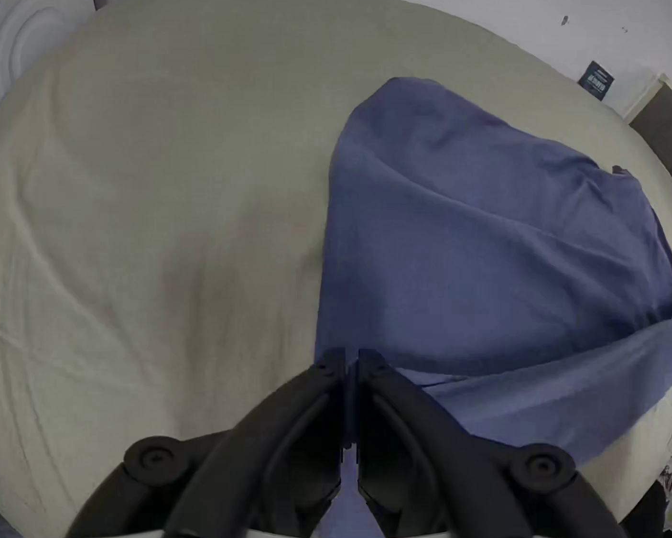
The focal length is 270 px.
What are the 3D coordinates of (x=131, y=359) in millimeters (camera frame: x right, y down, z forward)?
(-118, 55, 124)

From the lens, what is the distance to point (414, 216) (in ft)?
0.560

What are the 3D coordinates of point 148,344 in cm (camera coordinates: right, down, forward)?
(-10.7, 4.5, 12.9)

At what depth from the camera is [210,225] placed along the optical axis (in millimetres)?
159

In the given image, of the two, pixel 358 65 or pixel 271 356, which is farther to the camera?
pixel 358 65

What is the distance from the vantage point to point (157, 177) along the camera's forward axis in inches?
6.48

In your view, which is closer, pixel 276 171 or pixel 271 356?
pixel 271 356

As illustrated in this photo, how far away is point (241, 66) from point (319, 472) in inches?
13.10

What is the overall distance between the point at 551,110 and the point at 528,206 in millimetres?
340

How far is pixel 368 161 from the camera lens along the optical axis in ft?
0.580

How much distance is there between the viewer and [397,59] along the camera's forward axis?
27.5 cm

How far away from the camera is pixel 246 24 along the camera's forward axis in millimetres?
270

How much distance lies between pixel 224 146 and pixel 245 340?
143mm

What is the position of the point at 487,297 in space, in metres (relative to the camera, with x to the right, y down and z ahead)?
(0.103, 0.022, 0.167)

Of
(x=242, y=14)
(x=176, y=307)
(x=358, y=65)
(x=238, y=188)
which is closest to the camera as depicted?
(x=176, y=307)

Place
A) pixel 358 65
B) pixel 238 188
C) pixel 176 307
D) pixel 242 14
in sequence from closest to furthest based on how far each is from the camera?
pixel 176 307 < pixel 238 188 < pixel 358 65 < pixel 242 14

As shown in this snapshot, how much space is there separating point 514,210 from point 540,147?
4.21 inches

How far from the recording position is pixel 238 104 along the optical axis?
20.1 cm

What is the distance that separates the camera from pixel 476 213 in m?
0.176

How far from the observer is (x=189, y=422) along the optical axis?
120 millimetres

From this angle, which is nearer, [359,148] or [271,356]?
[271,356]

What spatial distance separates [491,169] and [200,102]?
270 millimetres

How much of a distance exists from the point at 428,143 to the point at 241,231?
15.7 centimetres
